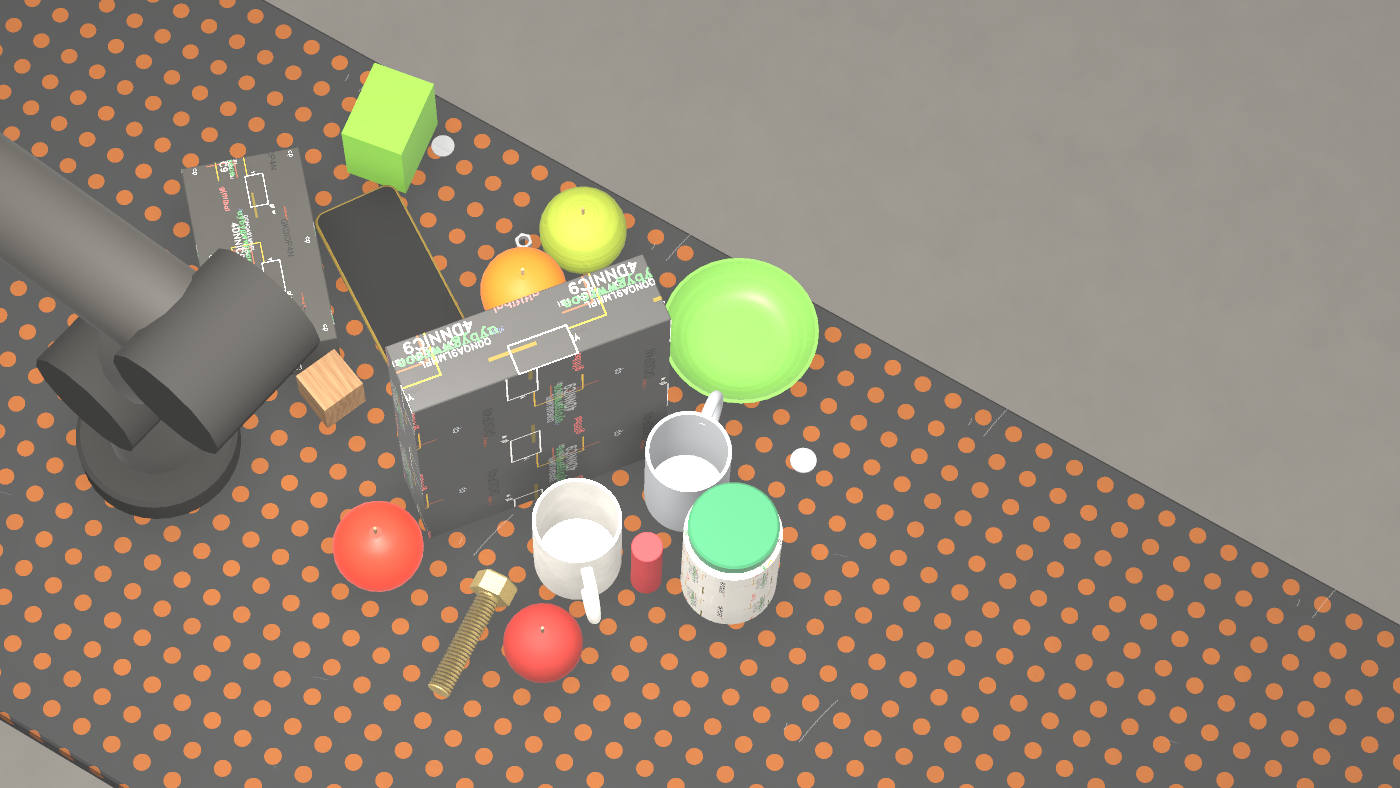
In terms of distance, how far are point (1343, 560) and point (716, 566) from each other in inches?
45.69

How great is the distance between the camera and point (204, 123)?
3.078 m

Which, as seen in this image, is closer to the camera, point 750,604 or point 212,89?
point 750,604

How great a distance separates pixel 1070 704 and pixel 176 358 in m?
0.815

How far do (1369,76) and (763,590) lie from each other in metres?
1.391

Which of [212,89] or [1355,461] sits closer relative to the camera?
[212,89]

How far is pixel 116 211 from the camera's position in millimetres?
3045

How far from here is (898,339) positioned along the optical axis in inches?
150.95

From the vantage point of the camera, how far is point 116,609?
9.563ft

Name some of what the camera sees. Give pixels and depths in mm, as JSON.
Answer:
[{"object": "bolt", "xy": [472, 627], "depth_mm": 2892}, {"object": "box", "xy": [531, 394], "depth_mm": 2742}]

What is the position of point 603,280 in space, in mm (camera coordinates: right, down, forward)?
(-73, -86, 2725)

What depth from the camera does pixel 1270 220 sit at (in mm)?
3897

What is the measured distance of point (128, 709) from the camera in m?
2.884

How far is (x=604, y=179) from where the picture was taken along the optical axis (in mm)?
3895

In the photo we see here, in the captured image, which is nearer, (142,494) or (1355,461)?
(142,494)

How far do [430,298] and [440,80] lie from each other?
0.959 m

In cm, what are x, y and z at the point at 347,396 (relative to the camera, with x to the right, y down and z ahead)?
(-29.0, 0.2, 295.1)

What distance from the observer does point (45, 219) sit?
2593mm
